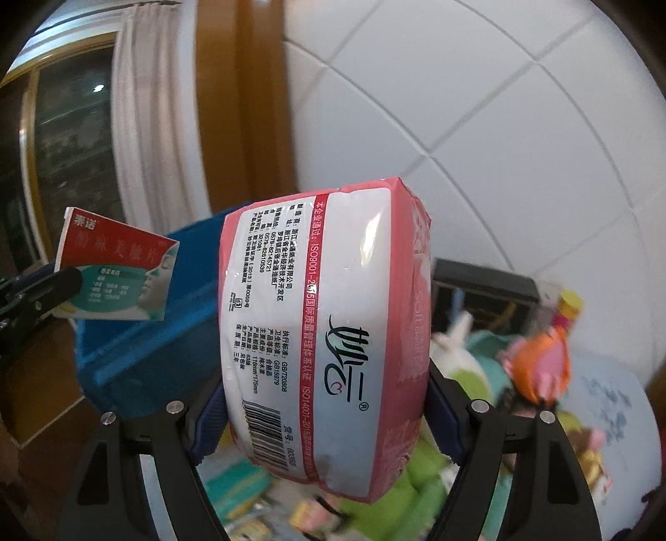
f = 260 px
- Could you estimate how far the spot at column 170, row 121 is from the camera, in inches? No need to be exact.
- 44 in
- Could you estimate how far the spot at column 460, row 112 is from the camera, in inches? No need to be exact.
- 18 in
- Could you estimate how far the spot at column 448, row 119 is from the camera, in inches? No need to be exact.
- 19 in
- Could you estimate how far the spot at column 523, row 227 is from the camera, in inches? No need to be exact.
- 19 in
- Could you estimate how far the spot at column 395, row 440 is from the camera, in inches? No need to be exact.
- 3 in
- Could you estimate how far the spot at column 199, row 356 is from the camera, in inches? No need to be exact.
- 12 in
